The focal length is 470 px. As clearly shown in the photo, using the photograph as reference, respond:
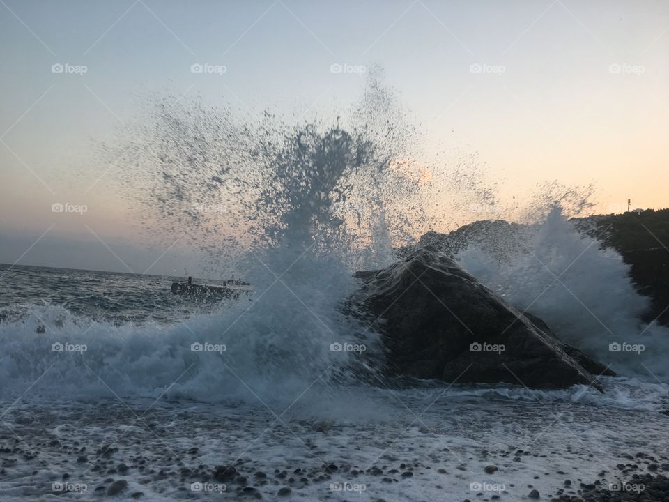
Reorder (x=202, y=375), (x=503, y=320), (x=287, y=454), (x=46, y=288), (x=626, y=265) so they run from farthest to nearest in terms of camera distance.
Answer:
(x=46, y=288) > (x=626, y=265) > (x=503, y=320) > (x=202, y=375) > (x=287, y=454)

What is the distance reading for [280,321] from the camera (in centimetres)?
967

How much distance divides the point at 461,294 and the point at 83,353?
7.86 m

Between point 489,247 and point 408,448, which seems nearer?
point 408,448

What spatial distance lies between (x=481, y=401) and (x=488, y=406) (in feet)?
0.94

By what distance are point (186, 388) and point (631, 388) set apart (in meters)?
9.60

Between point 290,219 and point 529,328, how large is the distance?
20.0ft

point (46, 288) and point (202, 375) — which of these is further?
point (46, 288)

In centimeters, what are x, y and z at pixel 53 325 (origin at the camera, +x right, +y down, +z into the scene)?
(-570, 152, 952)

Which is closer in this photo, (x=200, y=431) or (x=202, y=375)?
(x=200, y=431)

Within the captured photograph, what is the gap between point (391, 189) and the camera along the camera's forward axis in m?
13.8

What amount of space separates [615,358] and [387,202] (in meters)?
8.51

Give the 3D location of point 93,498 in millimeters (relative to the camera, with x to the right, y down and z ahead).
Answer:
(-2190, 2247, 4258)

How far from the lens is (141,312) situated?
74.2ft

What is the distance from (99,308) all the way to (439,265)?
19.3 metres

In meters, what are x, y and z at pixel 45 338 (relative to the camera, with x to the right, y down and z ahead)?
(-5.62, 1.70, 9.13)

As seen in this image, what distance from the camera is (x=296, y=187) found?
1212 centimetres

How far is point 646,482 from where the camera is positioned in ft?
16.1

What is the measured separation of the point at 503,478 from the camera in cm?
496

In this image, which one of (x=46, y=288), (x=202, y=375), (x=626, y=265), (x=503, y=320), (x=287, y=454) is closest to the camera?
(x=287, y=454)

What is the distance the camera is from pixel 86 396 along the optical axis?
789cm

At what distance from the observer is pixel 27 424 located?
20.6 feet

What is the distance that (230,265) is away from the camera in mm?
11562
